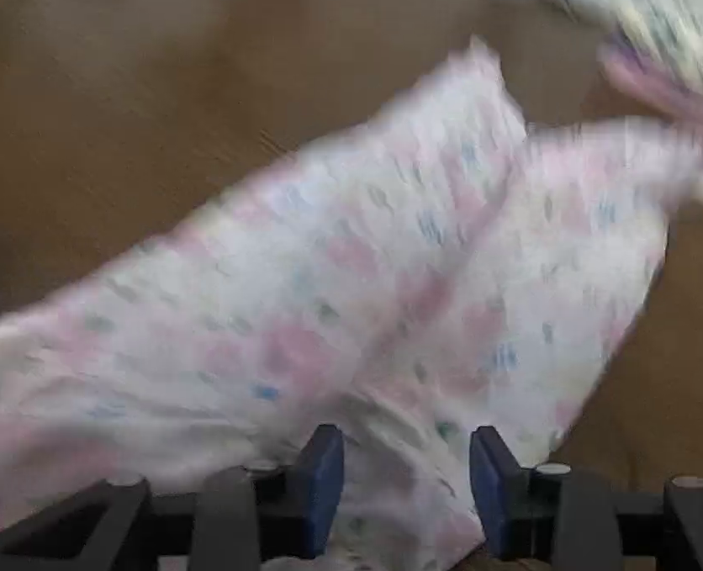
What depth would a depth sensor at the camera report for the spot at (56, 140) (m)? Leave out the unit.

0.336

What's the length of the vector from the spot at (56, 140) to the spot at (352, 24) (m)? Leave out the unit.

0.288

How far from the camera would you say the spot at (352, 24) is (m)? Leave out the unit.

0.516

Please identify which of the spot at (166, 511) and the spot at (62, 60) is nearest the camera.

spot at (166, 511)

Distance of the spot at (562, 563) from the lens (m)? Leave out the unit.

0.065

